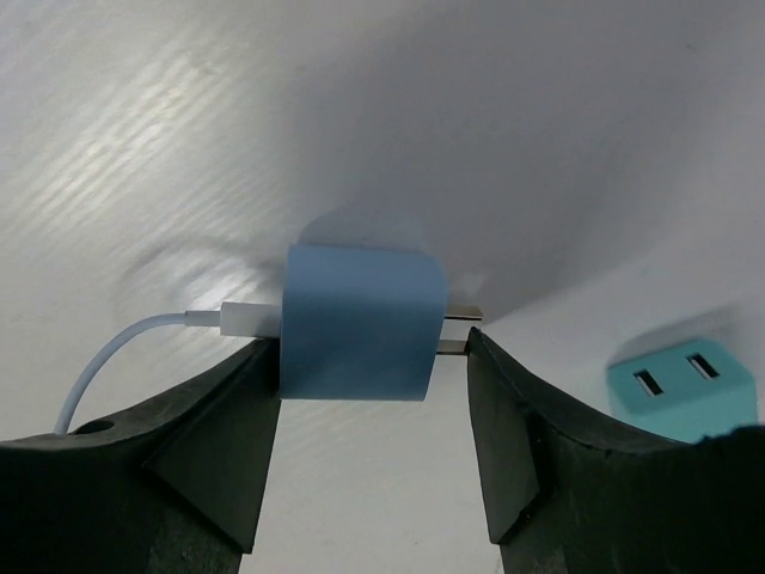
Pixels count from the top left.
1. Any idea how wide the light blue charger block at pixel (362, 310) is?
41 millimetres
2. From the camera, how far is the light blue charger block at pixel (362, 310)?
119 millimetres
